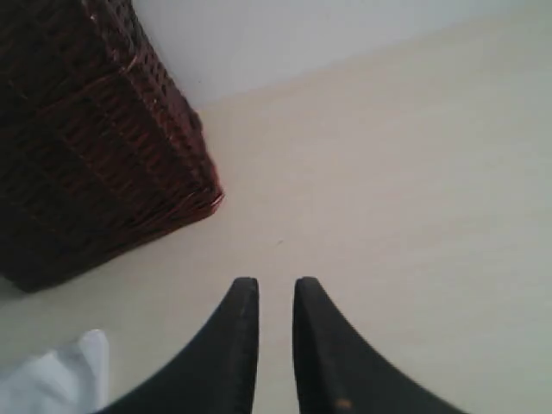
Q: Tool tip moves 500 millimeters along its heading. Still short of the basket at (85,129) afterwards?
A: no
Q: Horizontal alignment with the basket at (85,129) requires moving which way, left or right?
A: To center on the basket at (85,129), the arm must translate left.
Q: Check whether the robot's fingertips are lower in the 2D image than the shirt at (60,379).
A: No.
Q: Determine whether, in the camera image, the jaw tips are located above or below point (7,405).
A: In the camera image, the jaw tips are above point (7,405).
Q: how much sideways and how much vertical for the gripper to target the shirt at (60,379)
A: The planar move that aligns the end effector with the shirt at (60,379) is 211 millimeters left and 257 millimeters down.
